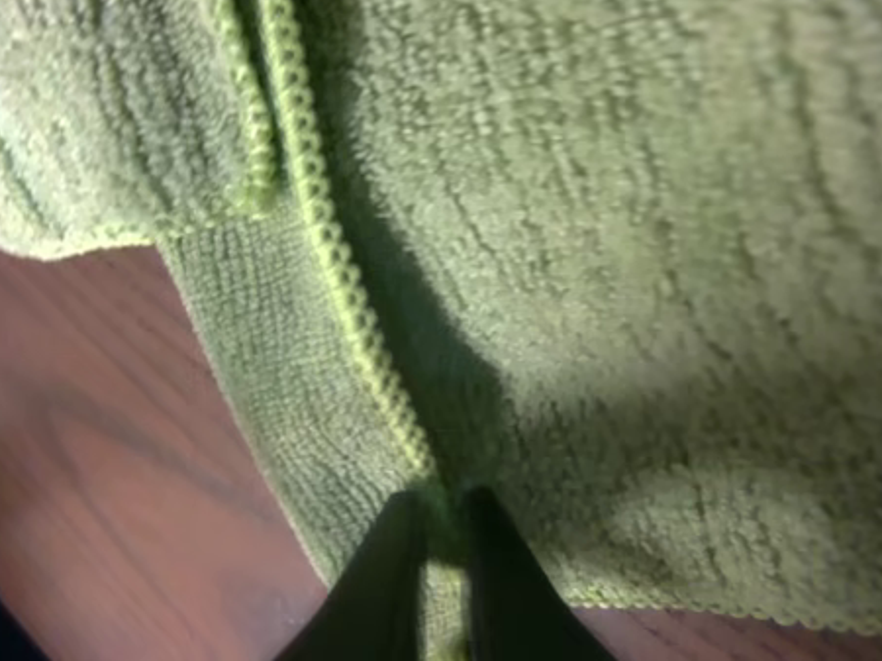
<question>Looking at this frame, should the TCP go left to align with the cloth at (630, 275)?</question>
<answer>no</answer>
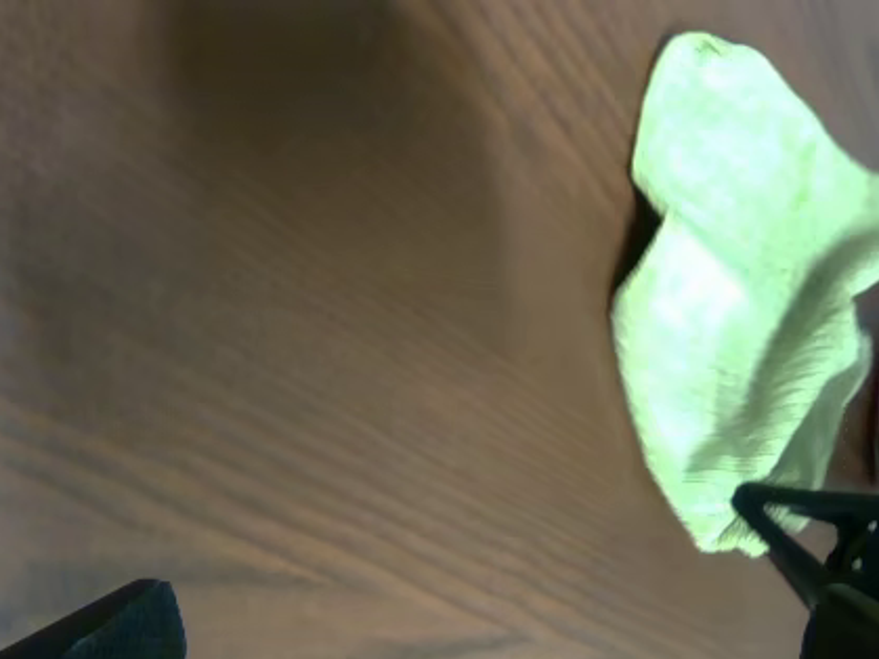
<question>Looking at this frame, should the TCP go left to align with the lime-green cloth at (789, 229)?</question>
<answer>no</answer>
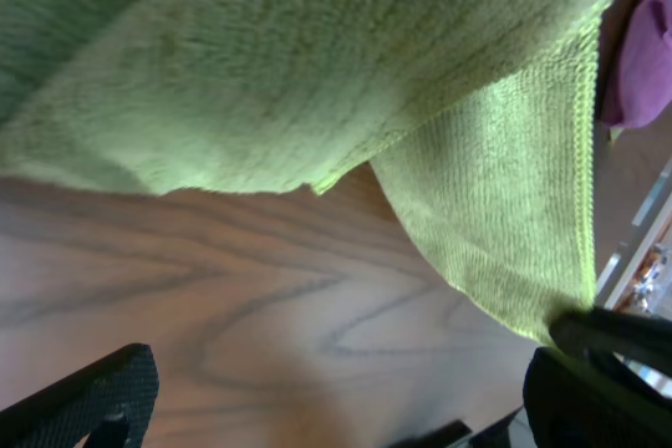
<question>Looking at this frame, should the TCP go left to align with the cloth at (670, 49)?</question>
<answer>no</answer>
